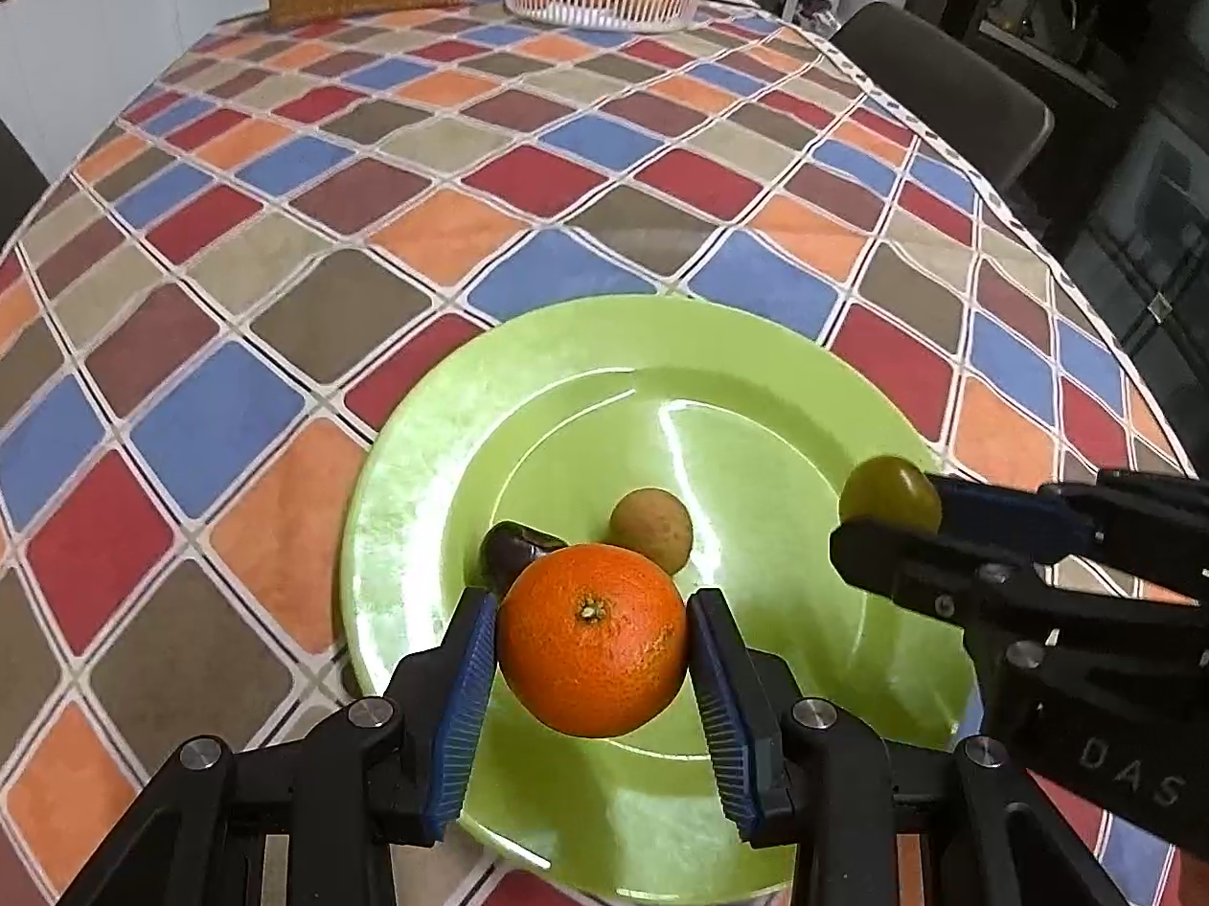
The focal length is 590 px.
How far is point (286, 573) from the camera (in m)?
0.180
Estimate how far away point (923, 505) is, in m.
0.133
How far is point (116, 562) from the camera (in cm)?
17.0
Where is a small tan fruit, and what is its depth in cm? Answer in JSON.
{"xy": [648, 522], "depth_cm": 17.6}
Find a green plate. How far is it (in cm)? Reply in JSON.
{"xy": [584, 401], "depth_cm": 22.1}
